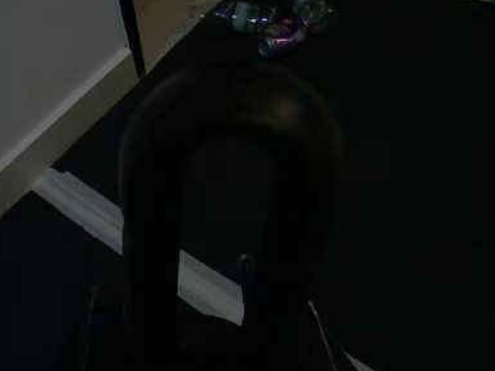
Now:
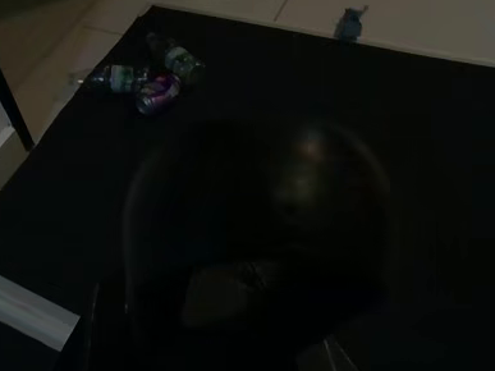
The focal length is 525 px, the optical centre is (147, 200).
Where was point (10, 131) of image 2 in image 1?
[127, 52]
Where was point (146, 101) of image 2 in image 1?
[269, 42]
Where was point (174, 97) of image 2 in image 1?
[299, 42]
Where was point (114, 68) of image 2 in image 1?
[239, 5]
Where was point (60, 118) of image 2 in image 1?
[175, 49]
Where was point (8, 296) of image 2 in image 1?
[102, 213]
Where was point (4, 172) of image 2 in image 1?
[113, 93]
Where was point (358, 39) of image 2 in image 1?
out of view
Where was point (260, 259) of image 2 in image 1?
on the gripper
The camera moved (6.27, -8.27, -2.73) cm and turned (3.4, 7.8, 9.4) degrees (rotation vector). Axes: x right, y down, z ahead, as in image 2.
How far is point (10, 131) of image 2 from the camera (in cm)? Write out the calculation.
Same point in image 1: (127, 52)
Lens distortion: small
Corrected for the turn = (127, 52) rotated by (-3.4, -7.8, -9.4) degrees = (34, 94)
Disparity in y = 94 − 131 = -37 px
Pixels from centre = 94 − 200 = -106 px
Depth = (focal length × move down − pixels from centre × move ahead) ÷ disparity = (525 × (-8.27) − (-106) × (-2.73)) ÷ (-37) = (-4341.75 − 289.38) ÷ (-37) = -4631.13 ÷ (-37) = 125.2 cm
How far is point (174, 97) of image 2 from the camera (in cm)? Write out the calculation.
Same point in image 1: (299, 42)
Lens distortion: small
Corrected for the turn = (299, 42) rotated by (-3.4, -7.8, -9.4) degrees = (199, 63)
Disparity in y = 63 − 97 = -34 px
Pixels from centre = 63 − 200 = -137 px
Depth = (focal length × move down − pixels from centre × move ahead) ÷ disparity = (525 × (-8.27) − (-137) × (-2.73)) ÷ (-34) = (-4341.75 − 374.01) ÷ (-34) = -4715.76 ÷ (-34) = 138.7 cm
